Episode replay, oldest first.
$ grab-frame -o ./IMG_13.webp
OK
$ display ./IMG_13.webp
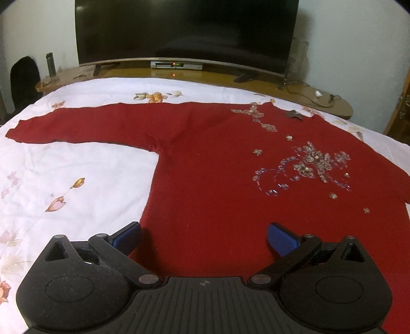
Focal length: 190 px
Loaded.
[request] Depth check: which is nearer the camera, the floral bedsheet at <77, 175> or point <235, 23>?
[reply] The floral bedsheet at <77, 175>.
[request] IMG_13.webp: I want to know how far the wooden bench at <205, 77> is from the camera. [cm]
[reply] 77.7 cm.
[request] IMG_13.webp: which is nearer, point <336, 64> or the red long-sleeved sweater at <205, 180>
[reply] The red long-sleeved sweater at <205, 180>.
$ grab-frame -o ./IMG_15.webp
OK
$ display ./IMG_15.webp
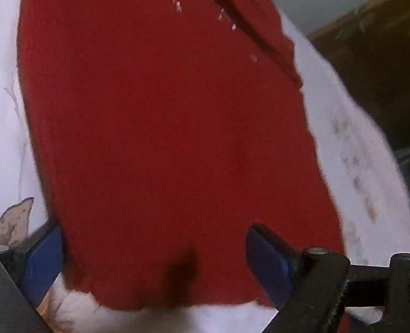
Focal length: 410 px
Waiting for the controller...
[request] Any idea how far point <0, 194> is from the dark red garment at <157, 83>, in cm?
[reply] 13.4 cm.
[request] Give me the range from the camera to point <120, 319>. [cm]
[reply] 14.6 cm.
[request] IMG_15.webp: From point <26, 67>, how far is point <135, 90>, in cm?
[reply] 7.2 cm.
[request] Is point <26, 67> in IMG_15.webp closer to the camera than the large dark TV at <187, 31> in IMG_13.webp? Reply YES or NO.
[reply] YES.
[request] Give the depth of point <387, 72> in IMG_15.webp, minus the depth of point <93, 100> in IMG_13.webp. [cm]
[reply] 141.9 cm.
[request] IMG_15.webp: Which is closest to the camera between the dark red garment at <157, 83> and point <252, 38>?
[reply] The dark red garment at <157, 83>.
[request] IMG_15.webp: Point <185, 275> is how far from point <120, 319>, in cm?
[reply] 4.6 cm.
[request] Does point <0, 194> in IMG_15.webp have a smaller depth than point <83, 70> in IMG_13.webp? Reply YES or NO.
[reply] YES.
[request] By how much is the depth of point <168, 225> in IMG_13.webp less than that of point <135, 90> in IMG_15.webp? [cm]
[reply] 4.5 cm.
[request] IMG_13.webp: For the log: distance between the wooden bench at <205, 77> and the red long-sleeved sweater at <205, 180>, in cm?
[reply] 72.3 cm.
